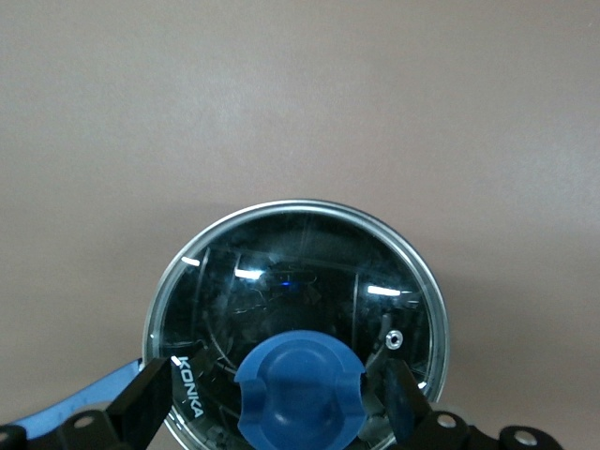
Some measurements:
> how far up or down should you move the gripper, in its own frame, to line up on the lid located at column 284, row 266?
Move the gripper 3.9 cm up.
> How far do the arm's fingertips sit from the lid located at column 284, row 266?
It's 5.3 cm.
